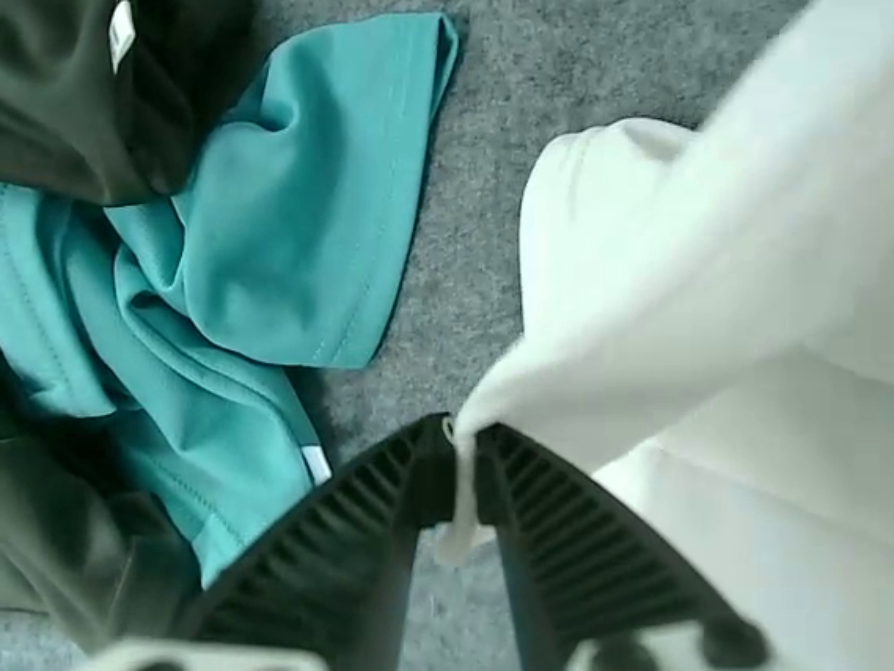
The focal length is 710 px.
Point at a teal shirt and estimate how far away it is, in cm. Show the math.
Location: (154, 318)
Endpoints: (73, 415), (456, 43)
Apparent size = √((456 − 73)² + (415 − 43)²) = 534 px
Actual size ≈ 16.1 cm
Distance from the camera = focal length × actual size / apparent size = 710 × 16.1 / 534 = 21.4 cm
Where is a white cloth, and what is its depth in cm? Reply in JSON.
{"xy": [765, 291], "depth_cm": 15.1}
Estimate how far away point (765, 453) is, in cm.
16.0
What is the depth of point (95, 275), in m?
0.200
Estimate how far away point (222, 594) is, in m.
0.086
